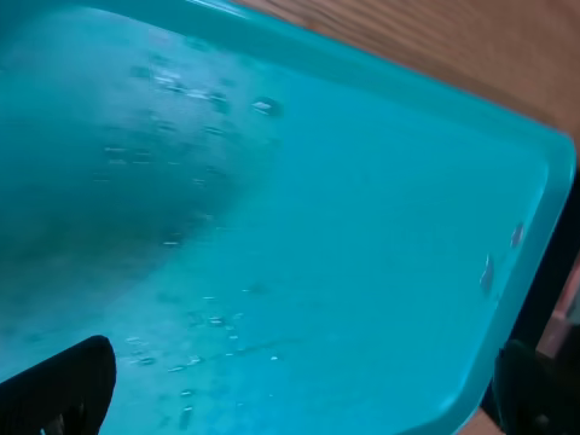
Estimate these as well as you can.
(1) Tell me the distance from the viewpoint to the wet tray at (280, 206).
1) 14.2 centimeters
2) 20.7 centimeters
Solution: 2
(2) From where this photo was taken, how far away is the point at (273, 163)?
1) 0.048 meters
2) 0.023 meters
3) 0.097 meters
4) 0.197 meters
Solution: 4
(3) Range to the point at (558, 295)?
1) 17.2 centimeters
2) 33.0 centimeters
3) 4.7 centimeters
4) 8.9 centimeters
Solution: 2
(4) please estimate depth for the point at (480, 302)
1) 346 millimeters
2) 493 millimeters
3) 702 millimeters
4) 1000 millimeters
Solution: 1
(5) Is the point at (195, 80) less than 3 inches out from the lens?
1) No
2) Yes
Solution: 1
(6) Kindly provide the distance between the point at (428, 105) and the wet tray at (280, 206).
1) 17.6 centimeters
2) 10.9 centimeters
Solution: 2
